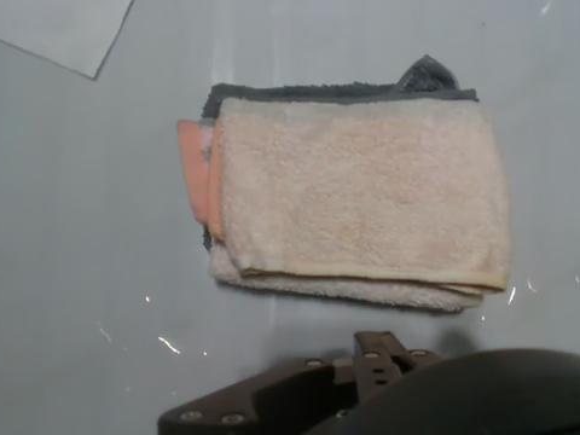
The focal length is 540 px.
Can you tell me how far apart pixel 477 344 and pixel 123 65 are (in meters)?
0.333

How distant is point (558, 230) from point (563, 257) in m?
0.021

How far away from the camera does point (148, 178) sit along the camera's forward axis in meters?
0.403

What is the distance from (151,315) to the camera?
39.5 cm

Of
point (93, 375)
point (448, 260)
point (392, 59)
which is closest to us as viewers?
point (448, 260)

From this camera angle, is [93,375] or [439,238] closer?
[439,238]

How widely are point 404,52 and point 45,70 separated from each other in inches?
10.62

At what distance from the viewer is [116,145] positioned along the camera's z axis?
40.4cm

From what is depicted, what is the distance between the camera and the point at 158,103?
408mm

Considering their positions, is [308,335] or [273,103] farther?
[308,335]

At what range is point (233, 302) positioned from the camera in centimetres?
39.7

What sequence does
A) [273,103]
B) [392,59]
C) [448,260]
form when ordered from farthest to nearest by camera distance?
[392,59] > [273,103] > [448,260]

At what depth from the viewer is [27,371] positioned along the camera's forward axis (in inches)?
15.34

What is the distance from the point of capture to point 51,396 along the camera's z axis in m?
0.388

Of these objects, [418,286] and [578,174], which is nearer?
[418,286]

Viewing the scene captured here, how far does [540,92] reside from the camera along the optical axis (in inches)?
16.42

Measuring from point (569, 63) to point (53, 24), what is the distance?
15.37 inches

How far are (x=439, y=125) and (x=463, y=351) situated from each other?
6.86 inches

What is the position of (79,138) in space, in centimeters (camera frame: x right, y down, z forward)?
(-15.6, -5.9, 40.4)

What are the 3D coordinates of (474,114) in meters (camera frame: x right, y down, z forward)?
(0.109, -0.061, 0.326)

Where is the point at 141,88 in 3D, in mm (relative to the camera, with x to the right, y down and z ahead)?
(-111, -96, 409)

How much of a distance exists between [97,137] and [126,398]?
191 millimetres

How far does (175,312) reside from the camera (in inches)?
15.58
